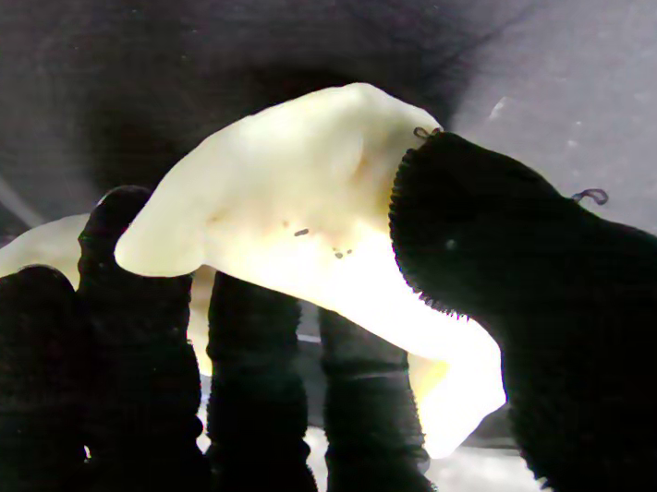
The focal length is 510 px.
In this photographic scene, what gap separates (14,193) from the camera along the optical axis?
0.387 feet

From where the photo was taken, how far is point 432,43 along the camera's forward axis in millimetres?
76

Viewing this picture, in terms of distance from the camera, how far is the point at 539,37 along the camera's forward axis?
0.243 ft

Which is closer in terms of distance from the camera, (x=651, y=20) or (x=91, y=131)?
(x=651, y=20)

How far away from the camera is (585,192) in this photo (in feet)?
0.336

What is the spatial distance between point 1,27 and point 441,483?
41.0cm

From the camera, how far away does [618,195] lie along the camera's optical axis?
0.336ft

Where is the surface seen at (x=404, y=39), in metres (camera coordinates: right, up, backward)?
(0.011, 0.030, -0.076)

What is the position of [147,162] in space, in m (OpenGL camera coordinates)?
(-0.039, 0.018, -0.106)

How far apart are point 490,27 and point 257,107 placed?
39 millimetres

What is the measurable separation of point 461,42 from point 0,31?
72mm

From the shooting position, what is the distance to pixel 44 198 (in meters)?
0.121

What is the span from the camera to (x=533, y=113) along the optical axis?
0.086 m

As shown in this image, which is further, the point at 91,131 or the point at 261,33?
the point at 91,131

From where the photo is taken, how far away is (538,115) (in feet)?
0.284

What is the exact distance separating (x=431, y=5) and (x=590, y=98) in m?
0.030

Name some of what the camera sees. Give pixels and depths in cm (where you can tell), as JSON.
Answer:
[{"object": "dumpling", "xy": [299, 208]}, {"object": "pan", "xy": [168, 32], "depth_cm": 7.7}]
